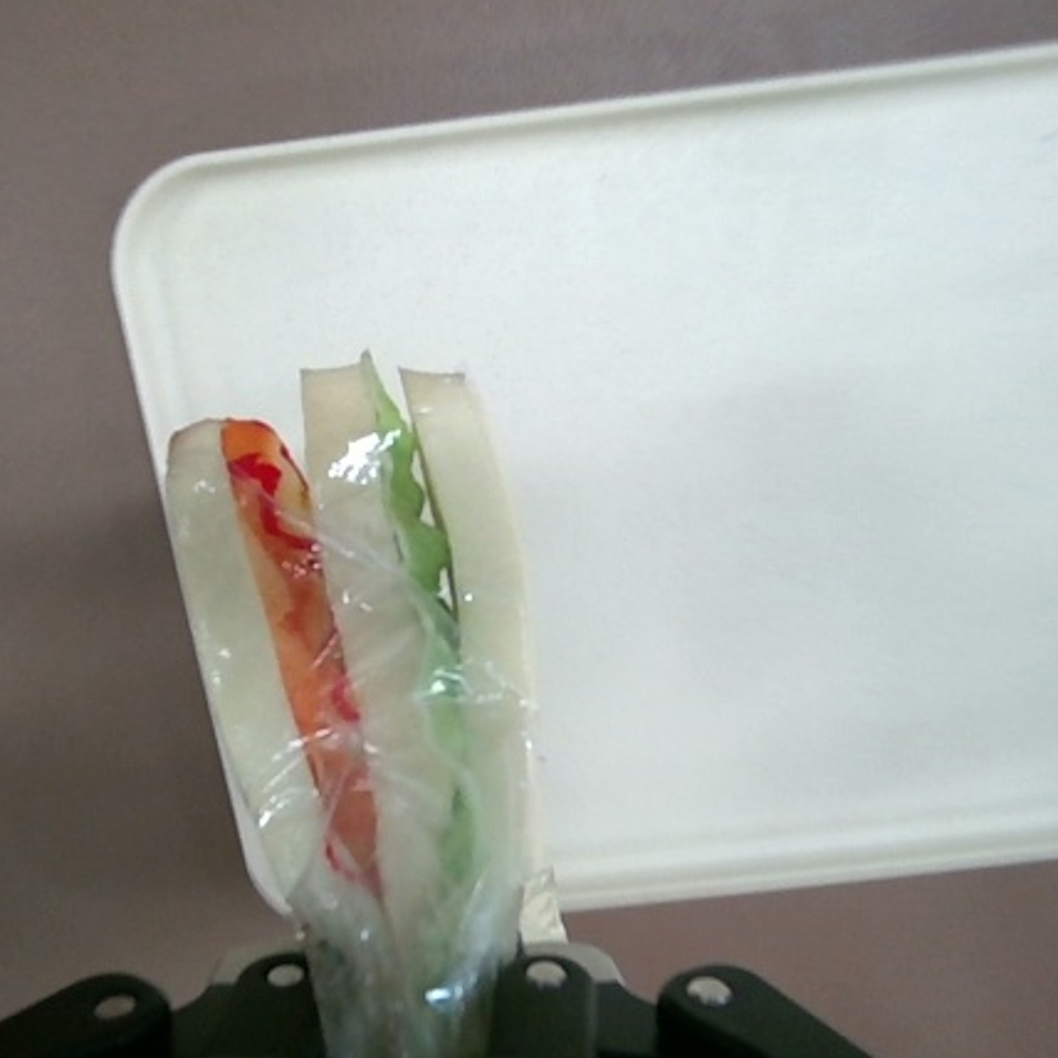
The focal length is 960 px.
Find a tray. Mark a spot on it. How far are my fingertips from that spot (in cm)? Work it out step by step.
Where the fingertips would meet: at (427, 901), depth ≈ 16.3 cm
Tray: at (878, 372), depth ≈ 30.0 cm
Ahead = object depth - fingertip depth = 30.0 - 16.3 = 13.7 cm
Right of the fingertips ≈ 13.1 cm
Down from the fingertips ≈ -12.2 cm
Straight-line distance = sqrt(ahead^2 + right^2 + down^2) = sqrt(13.7^2 + 13.1^2 + (-12.2)^2) = 22.5 cm
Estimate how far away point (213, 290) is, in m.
0.293
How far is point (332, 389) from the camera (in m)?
0.180
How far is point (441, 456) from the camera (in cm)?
17.2
